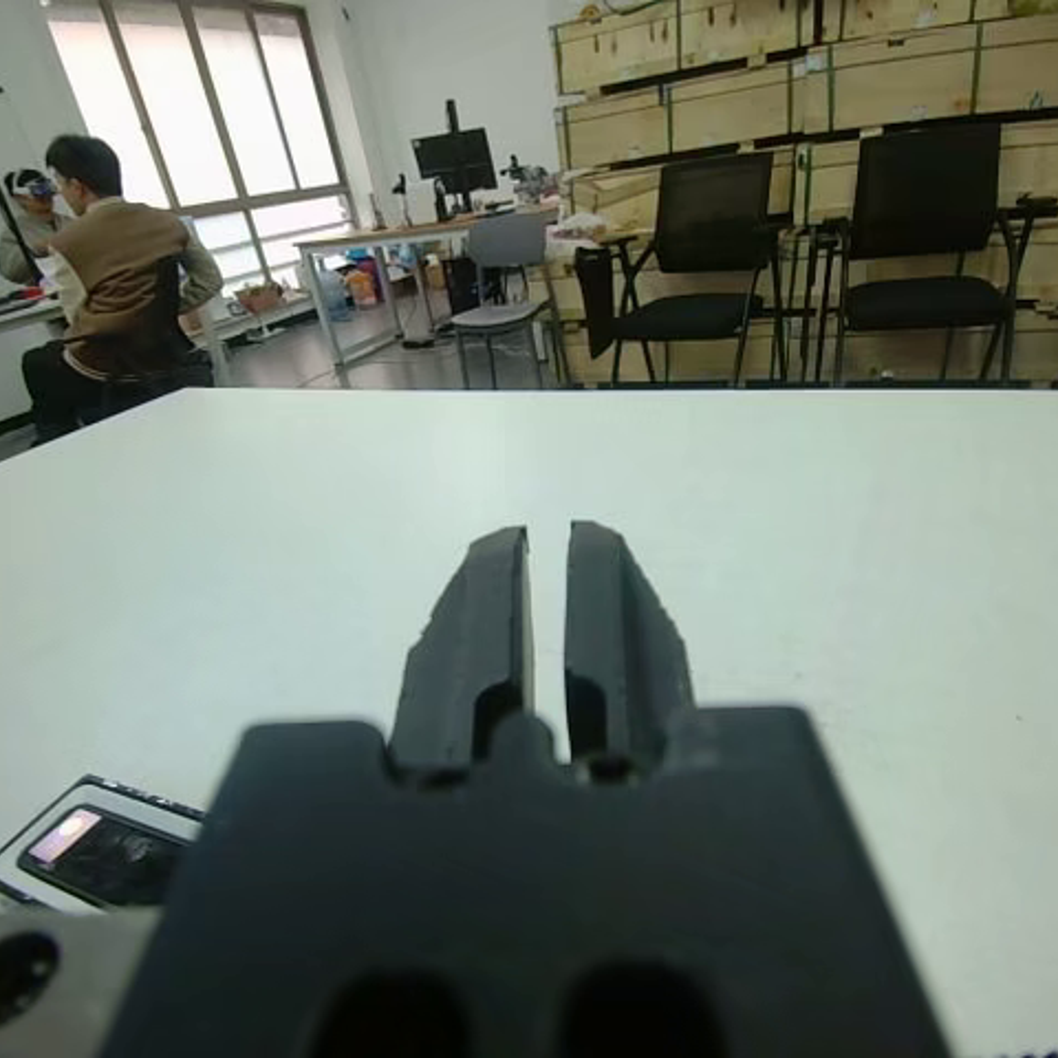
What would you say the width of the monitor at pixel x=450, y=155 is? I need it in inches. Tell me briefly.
The monitor at pixel x=450, y=155 measures 16.3 in across.
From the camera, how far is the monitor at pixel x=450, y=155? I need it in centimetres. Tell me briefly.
The camera is separated from the monitor at pixel x=450, y=155 by 376.2 cm.
